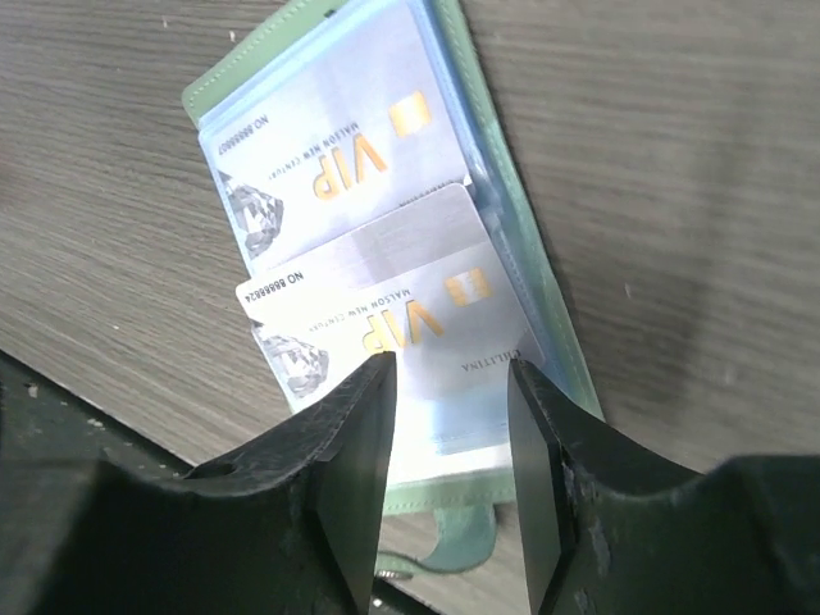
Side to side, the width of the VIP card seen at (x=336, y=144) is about 6 centimeters.
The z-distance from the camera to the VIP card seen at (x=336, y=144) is 16 centimeters.
